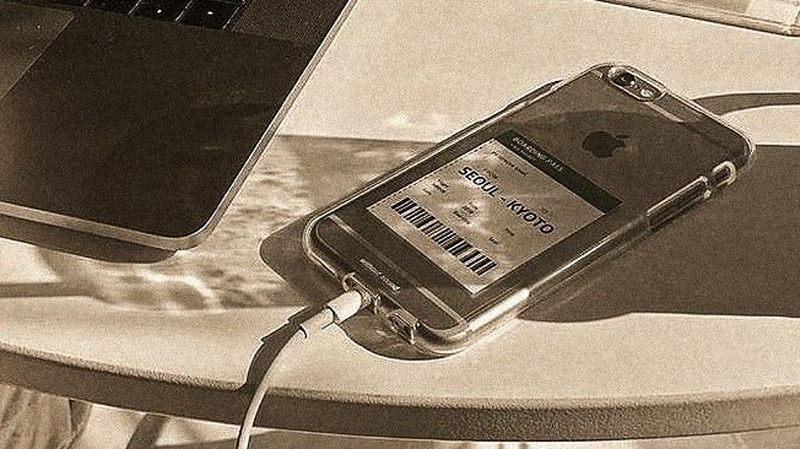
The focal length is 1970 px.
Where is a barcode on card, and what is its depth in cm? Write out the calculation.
Pixel: (444, 236)
Edges: (396, 201), (492, 269)
Size in the image = √((492 − 396)² + (269 − 201)²) = 118 px
Real size ≈ 3.8 cm
Depth = focal length × real size / size in the image = 1970 × 3.8 / 118 = 63.4 cm
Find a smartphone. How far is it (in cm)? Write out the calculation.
Pixel: (522, 204)
Edges: (341, 285), (717, 119)
Size in the image = √((717 − 341)² + (285 − 119)²) = 411 px
Real size ≈ 13.6 cm
Depth = focal length × real size / size in the image = 1970 × 13.6 / 411 = 65.2 cm
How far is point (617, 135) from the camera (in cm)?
67.8
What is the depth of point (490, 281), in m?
0.627
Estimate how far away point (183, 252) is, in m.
0.650
